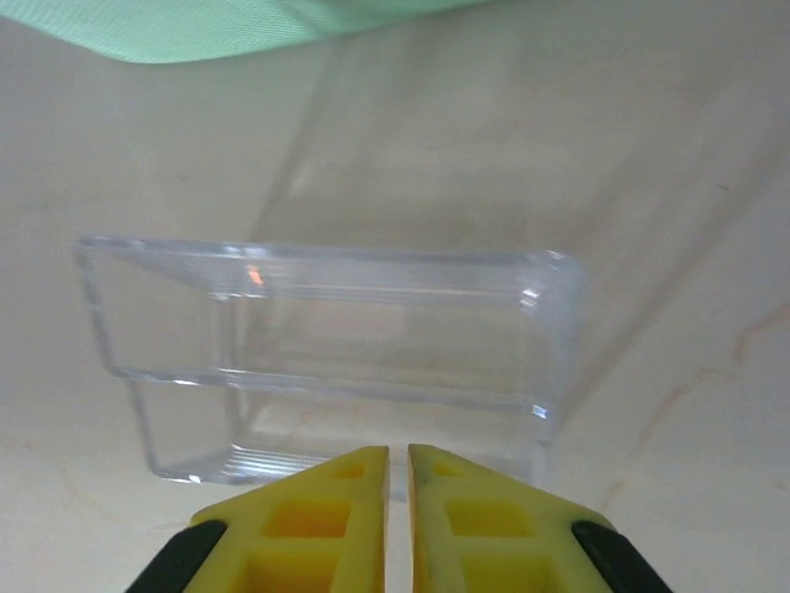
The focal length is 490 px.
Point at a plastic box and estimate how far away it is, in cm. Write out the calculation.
Location: (267, 358)
Opposite edges: (104, 360), (568, 376)
Apparent size = sqrt((568 - 104)^2 + (376 - 360)^2) = 464 px
Real size ≈ 16.5 cm
Distance from the camera = focal length * real size / apparent size = 490 * 16.5 / 464 = 17.4 cm
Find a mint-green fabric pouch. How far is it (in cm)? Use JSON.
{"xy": [149, 31], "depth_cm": 12.4}
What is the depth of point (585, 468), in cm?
15.5
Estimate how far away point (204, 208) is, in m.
0.161
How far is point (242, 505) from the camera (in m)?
0.068
